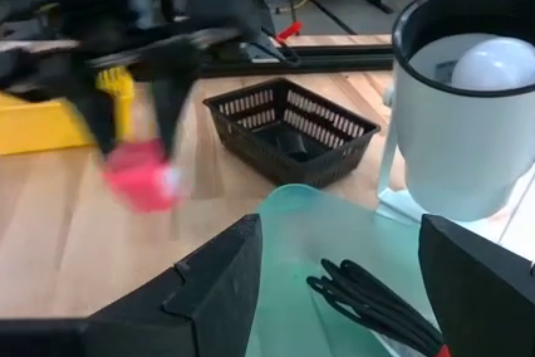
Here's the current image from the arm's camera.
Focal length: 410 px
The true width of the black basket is 0.166 m.
